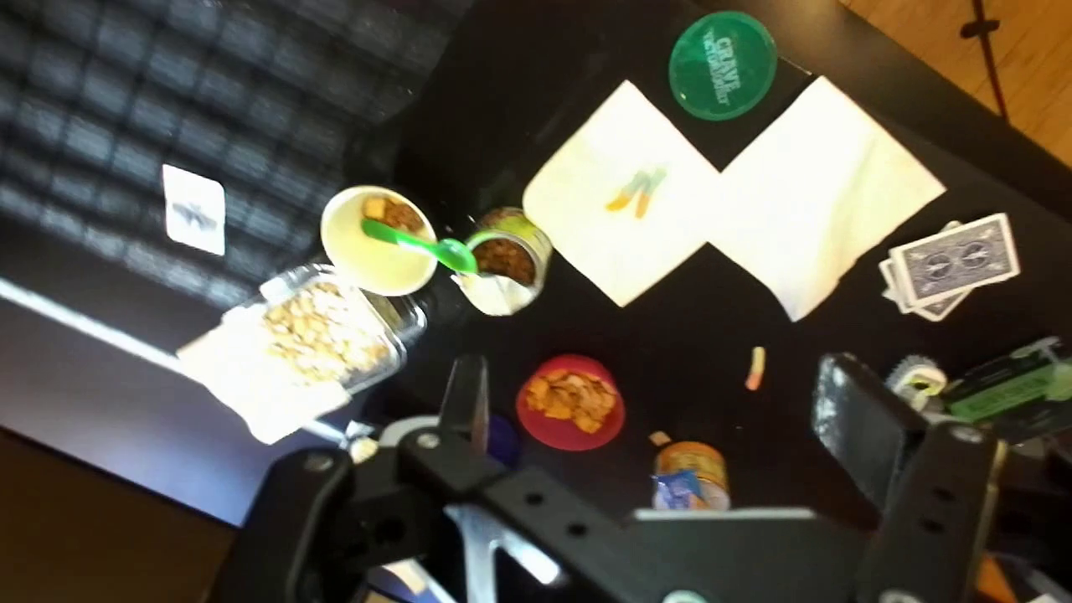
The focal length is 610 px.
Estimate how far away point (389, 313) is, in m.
0.69
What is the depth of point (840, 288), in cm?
61.0
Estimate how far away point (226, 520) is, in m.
0.99
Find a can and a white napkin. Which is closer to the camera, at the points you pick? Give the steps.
Can: pixel (687, 455), depth: about 72.5 cm
White napkin: pixel (827, 182), depth: about 56.0 cm
Comparison: 56.0 < 72.5
Closer to the camera: white napkin
